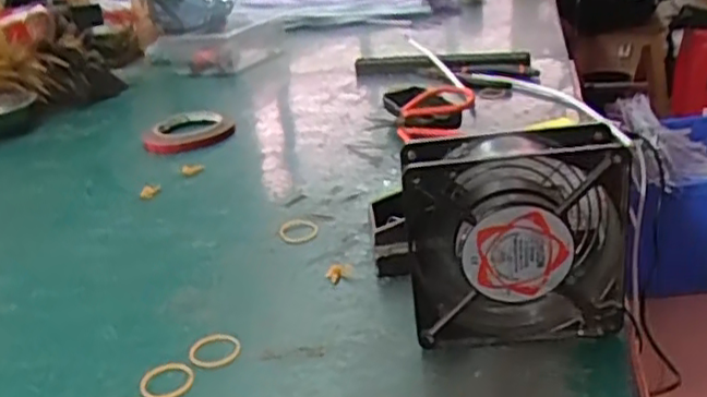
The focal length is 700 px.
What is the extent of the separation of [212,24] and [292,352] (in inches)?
37.72

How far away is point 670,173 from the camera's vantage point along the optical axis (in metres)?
1.49

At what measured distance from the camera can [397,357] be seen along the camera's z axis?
16.51 inches

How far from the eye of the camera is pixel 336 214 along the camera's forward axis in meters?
0.60

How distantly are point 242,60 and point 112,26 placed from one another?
26.1 cm

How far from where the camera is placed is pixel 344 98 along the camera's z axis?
905mm

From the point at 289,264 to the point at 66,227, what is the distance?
25.7 centimetres

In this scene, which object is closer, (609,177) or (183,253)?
(609,177)

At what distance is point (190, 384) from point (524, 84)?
1.793 feet

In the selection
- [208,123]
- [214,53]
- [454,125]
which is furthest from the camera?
[214,53]

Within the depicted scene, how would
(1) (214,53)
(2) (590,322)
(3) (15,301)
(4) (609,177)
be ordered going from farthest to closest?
(1) (214,53) → (3) (15,301) → (2) (590,322) → (4) (609,177)

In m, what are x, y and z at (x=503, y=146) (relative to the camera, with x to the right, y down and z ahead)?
(0.083, -0.029, 0.389)

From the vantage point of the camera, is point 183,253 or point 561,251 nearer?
point 561,251

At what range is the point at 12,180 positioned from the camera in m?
0.80

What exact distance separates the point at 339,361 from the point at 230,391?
6.6 cm

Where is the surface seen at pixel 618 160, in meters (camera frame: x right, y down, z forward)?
(0.137, -0.019, 0.363)

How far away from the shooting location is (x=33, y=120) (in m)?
0.97

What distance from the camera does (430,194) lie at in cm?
38.0

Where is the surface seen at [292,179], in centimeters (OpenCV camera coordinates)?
(-5.6, -1.8, 64.5)

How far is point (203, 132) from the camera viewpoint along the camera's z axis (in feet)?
2.76

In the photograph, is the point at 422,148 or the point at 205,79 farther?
the point at 205,79

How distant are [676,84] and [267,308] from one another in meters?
2.15

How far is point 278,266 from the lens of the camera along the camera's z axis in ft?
1.78
